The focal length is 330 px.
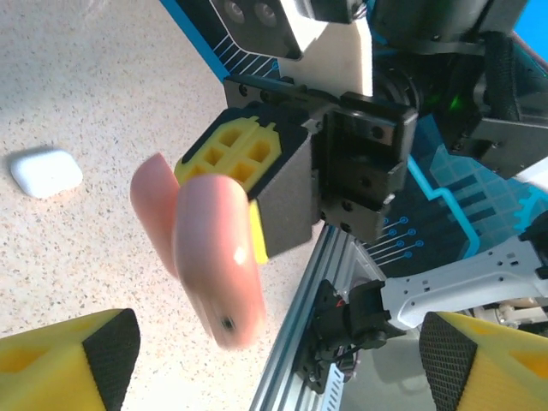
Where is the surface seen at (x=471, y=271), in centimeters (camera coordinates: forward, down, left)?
(40.7, 8.1, -24.3)

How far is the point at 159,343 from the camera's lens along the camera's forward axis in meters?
0.363

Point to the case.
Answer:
[215,258]

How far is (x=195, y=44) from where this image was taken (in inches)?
27.10

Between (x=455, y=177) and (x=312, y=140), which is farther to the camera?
(x=455, y=177)

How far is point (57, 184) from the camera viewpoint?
0.336 meters

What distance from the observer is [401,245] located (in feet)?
2.620

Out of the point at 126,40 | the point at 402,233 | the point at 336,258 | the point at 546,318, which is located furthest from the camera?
the point at 546,318

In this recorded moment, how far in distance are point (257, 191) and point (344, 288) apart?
0.615 metres

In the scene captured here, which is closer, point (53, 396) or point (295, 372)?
point (53, 396)

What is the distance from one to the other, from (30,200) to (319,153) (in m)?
0.315

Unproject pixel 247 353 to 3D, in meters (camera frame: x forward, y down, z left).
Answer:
(0.444, 0.198, 0.036)

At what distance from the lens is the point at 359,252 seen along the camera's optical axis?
0.816 metres

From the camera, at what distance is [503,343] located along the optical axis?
2.72 inches

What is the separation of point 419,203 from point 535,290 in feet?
1.253

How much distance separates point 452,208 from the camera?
2.338ft

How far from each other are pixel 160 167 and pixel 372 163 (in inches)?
3.55

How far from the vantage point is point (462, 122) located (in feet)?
0.662
